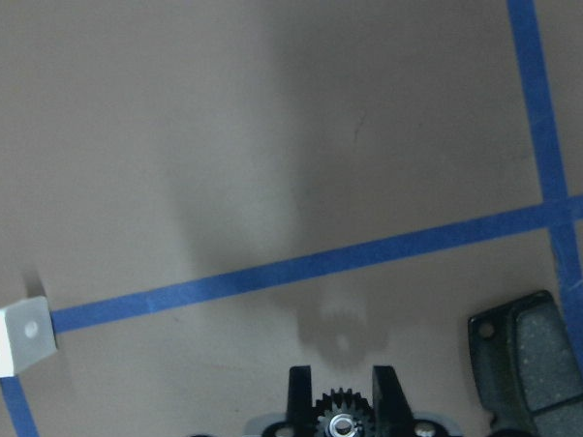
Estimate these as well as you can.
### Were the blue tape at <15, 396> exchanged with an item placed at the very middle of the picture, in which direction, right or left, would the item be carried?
left

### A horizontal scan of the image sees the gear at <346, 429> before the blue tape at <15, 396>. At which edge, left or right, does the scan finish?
left

